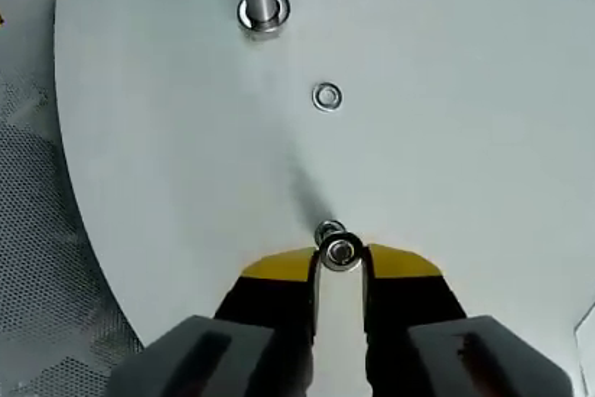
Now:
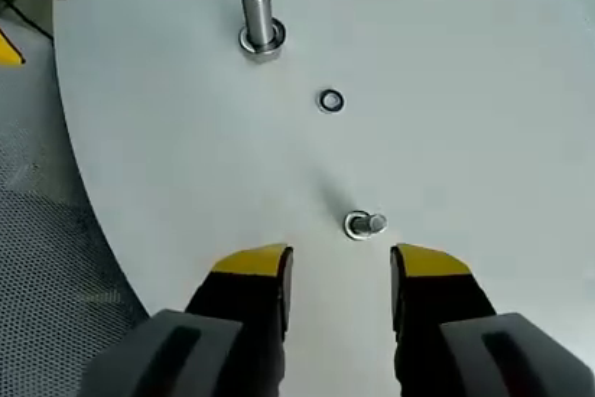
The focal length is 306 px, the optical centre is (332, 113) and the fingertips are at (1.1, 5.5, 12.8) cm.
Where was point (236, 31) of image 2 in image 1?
[235, 2]
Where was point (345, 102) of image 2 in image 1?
[342, 99]
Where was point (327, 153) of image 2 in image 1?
[313, 154]
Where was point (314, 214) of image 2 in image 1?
[289, 217]
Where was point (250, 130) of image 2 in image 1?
[233, 115]
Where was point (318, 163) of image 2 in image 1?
[301, 164]
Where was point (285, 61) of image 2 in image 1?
[284, 42]
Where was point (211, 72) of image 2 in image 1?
[205, 46]
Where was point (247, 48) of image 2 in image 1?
[245, 23]
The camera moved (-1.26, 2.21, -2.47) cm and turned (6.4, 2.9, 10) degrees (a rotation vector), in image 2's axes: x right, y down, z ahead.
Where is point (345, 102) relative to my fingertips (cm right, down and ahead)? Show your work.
In image 1: (342, 99)
Lens distortion: small
Without the rotation = (342, 99) rotated by (-6.4, -2.9, -10) degrees = (327, 133)
Parallax in y = 133 - 102 = 31 px
Pixels from centre = 133 - 113 = 20 px
Depth = (focal length * move down - pixels from centre * move ahead) / parallax = (306 * 2.21 - 20 * (-2.47)) / 31 = (676.26 - (-49.4)) / 31 = 725.66 / 31 = 23.4 cm
Right of the camera = (x - centre x) * depth / focal length = (345 - 332) * 23.4 / 306 = 1.0 cm
Down from the camera = (y - centre y) * depth / focal length = (102 - 113) * 23.4 / 306 = -0.8 cm
From the fingertips = (right, down, depth) - fingertips = (1.0, -0.8, 23.4) - (1.1, 5.5, 12.8) = (-0.1, -6.3, 10.6) cm
Would the fingertips close on that exact spot? no
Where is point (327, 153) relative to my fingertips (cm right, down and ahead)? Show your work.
In image 1: (313, 154)
Lens distortion: small
Without the rotation = (313, 154) rotated by (-6.4, -2.9, -10) degrees = (308, 194)
Parallax in y = 194 - 153 = 41 px
Pixels from centre = 194 - 113 = 81 px
Depth = (focal length * move down - pixels from centre * move ahead) / parallax = (306 * 2.21 - 81 * (-2.47)) / 41 = (676.26 - (-200.07)) / 41 = 876.33 / 41 = 21.4 cm
Right of the camera = (x - centre x) * depth / focal length = (327 - 332) * 21.4 / 306 = -0.3 cm
Down from the camera = (y - centre y) * depth / focal length = (153 - 113) * 21.4 / 306 = 2.8 cm
From the fingertips = (right, down, depth) - fingertips = (-0.3, 2.8, 21.4) - (1.1, 5.5, 12.8) = (-1.4, -2.7, 8.6) cm
Would the fingertips close on that exact spot? no
